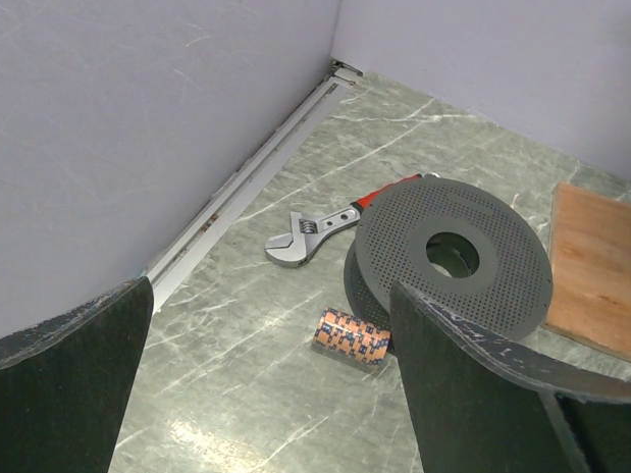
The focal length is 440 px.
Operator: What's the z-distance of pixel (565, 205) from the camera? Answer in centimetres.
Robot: ~58 cm
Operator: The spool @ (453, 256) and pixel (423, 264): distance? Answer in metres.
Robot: ~0.06 m
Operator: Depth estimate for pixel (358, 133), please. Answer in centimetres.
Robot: ~63 cm
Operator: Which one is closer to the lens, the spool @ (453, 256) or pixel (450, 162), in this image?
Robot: The spool @ (453, 256)
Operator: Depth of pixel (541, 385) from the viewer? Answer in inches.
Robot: ~3 in
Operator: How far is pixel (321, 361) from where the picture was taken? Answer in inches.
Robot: ~17 in
